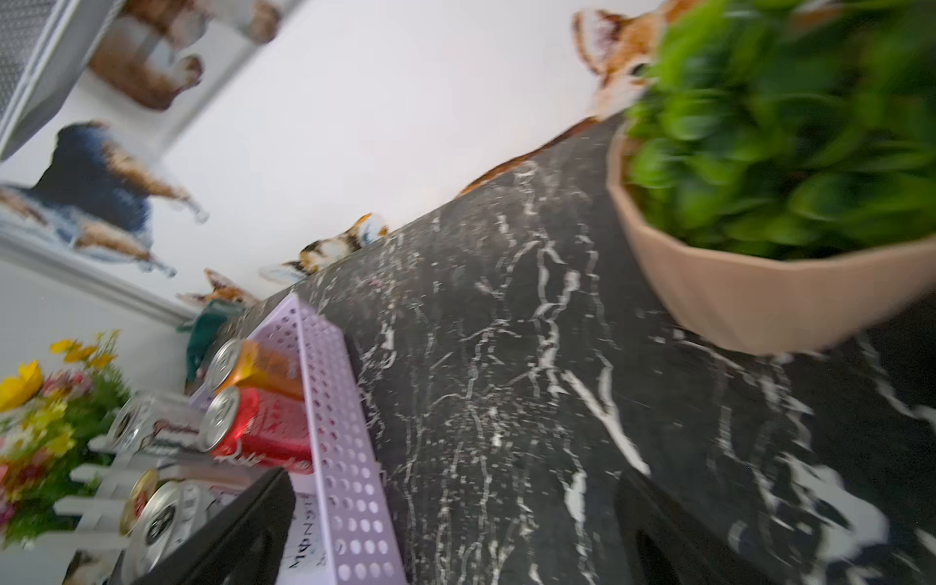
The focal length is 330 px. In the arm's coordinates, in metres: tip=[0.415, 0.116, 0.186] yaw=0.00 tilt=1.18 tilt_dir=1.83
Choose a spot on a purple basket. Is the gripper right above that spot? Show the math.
Purple basket: pixel (362, 551)
Where the gripper would land: (593, 526)
Gap right in the picture ~ -0.158 m
Gap up in the picture ~ -0.013 m
Picture right, in the arm's axes = (cos(yaw), sin(yaw)) = (cos(0.00), sin(0.00)) = (1.000, 0.000)
Picture up, in the arm's axes = (-sin(yaw), cos(yaw)) = (0.000, 1.000)
Move = gap right * picture right + gap up * picture up = -0.158 * (1.000, 0.000) + (-0.013) * (0.000, 1.000) = (-0.158, -0.013) m
New position = tip + move = (0.415, 0.116) + (-0.158, -0.013) = (0.257, 0.103) m
Length of the move = sqrt((-0.158)**2 + (-0.013)**2) = 0.159 m
Lined up (within 0.02 m)? 0.159 >= 0.02, so no
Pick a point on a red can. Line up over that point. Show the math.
Red can: pixel (255, 425)
Where the gripper would land: (593, 526)
Gap right in the picture ~ -0.255 m
Gap up in the picture ~ 0.072 m
Picture right, in the arm's axes = (cos(yaw), sin(yaw)) = (cos(0.00), sin(0.00)) = (1.000, 0.000)
Picture up, in the arm's axes = (-sin(yaw), cos(yaw)) = (0.000, 1.000)
Move = gap right * picture right + gap up * picture up = -0.255 * (1.000, 0.000) + 0.072 * (0.000, 1.000) = (-0.255, 0.072) m
New position = tip + move = (0.415, 0.116) + (-0.255, 0.072) = (0.160, 0.188) m
Length of the move = sqrt((-0.255)**2 + 0.072**2) = 0.265 m
Already lined up (within 0.02 m)? 0.265 >= 0.02, so no
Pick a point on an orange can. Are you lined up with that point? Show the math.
Orange can: pixel (245, 364)
Where the gripper would land: (593, 526)
Gap right in the picture ~ -0.291 m
Gap up in the picture ~ 0.132 m
Picture right, in the arm's axes = (cos(yaw), sin(yaw)) = (cos(0.00), sin(0.00)) = (1.000, 0.000)
Picture up, in the arm's axes = (-sin(yaw), cos(yaw)) = (0.000, 1.000)
Move = gap right * picture right + gap up * picture up = -0.291 * (1.000, 0.000) + 0.132 * (0.000, 1.000) = (-0.291, 0.132) m
New position = tip + move = (0.415, 0.116) + (-0.291, 0.132) = (0.124, 0.248) m
Length of the move = sqrt((-0.291)**2 + 0.132**2) = 0.320 m
Lined up (within 0.02 m)? 0.320 >= 0.02, so no
